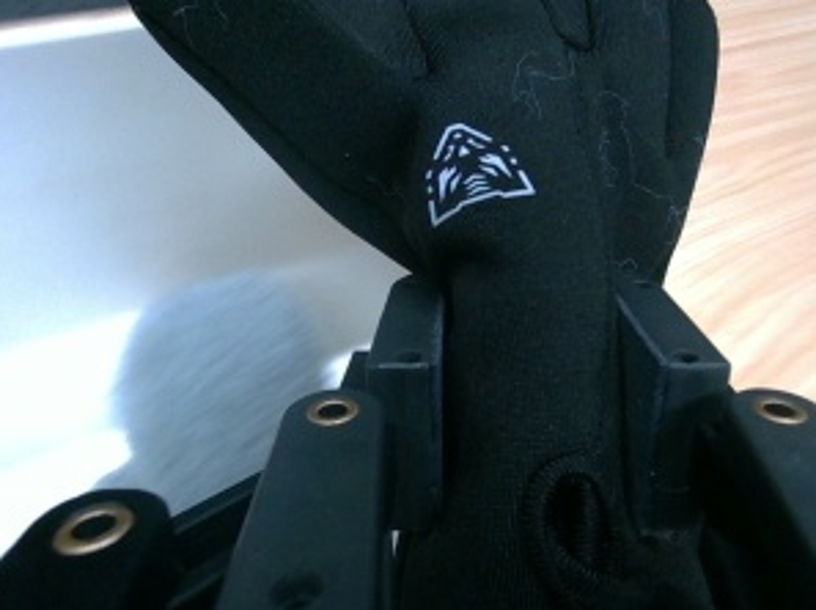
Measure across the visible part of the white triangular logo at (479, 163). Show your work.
Real size ≈ 1.5 cm
Opposite edges: (423, 182), (512, 153)
Size in pixels = sqrt((512 - 423)^2 + (182 - 153)^2) = 94 px
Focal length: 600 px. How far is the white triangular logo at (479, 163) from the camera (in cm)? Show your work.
Distance = focal length * real size / size in pixels = 600 * 1.5 / 94 = 9.6 cm
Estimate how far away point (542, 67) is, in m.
0.099
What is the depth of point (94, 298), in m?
0.279
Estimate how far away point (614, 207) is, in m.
0.105
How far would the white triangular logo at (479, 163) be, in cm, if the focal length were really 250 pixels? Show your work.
Distance = focal length * real size / size in pixels = 250 * 1.5 / 94 = 4.0 cm
